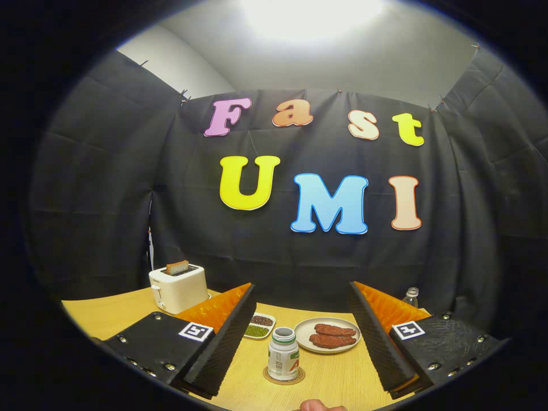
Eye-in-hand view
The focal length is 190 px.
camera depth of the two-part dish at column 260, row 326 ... 45.0 cm
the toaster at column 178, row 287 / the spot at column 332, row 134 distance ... 98.9 cm
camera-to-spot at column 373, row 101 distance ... 81.0 cm
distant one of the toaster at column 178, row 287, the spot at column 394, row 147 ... the spot at column 394, row 147
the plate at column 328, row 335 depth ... 39.6 cm
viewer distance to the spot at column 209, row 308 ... 9.9 cm
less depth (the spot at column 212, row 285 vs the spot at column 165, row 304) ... the spot at column 165, row 304
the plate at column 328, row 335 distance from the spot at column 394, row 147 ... 95.5 cm
